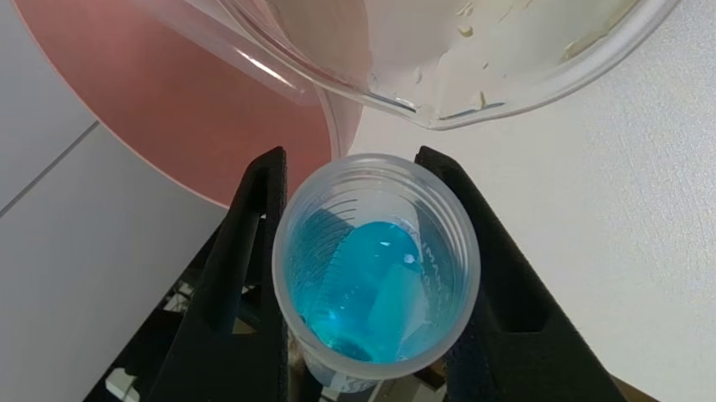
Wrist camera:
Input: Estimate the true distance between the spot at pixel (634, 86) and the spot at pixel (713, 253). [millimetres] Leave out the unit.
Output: 90
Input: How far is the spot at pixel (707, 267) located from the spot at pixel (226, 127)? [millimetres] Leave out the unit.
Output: 223
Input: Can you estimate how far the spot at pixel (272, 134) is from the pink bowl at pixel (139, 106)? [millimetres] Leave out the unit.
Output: 66
